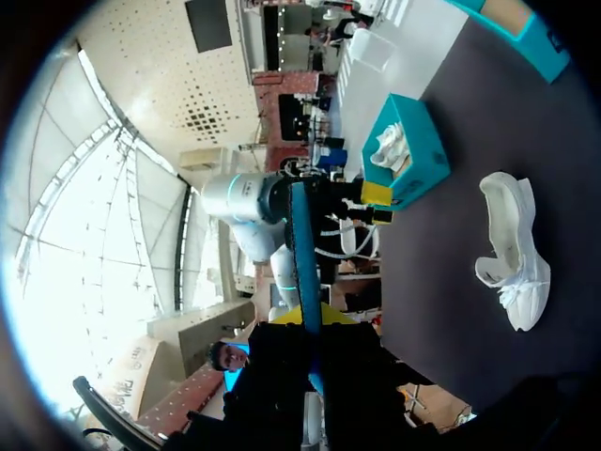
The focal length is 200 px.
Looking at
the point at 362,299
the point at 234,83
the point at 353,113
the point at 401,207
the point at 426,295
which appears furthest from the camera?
the point at 234,83

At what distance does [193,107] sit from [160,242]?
16.745 feet

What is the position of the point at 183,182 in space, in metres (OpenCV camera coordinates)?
(-5.411, -1.989, 6.705)

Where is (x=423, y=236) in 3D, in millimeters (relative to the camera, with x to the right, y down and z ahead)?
(372, 19, 607)

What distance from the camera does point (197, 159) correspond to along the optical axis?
244.07 inches

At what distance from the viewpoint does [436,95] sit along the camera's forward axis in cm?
43.5

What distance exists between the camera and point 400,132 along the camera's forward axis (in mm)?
608

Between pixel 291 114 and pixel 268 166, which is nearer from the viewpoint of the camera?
pixel 291 114

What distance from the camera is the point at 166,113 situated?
5.037 m

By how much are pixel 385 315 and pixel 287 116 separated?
6805mm

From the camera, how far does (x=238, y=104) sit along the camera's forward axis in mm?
5496

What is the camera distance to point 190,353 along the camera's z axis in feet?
13.943

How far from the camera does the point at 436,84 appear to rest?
0.416 meters

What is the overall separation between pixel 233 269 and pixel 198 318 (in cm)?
252.3

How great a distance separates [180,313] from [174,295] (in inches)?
27.51

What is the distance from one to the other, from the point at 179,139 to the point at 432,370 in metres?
8.962

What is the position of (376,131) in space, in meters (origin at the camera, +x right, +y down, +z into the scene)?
(0.248, -0.402, 0.698)

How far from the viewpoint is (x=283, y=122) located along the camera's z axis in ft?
19.891

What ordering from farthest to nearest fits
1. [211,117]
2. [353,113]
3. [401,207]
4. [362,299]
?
[211,117], [353,113], [362,299], [401,207]

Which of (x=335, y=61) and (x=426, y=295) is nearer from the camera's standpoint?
(x=426, y=295)

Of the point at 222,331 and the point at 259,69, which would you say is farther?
the point at 222,331

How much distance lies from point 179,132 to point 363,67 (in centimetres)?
698.9

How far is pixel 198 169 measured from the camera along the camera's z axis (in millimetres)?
6536
